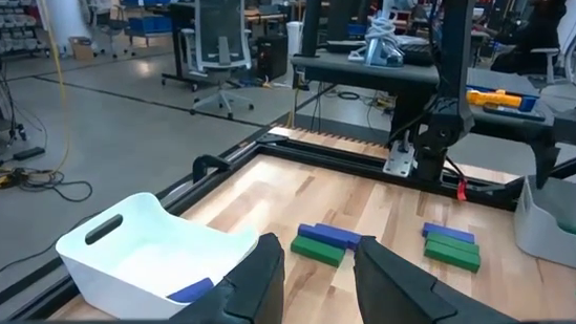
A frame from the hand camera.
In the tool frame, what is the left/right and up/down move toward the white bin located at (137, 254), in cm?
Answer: left 22.1 centimetres and down 18.7 centimetres
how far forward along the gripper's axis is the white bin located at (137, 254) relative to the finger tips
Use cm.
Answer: 31.3 centimetres
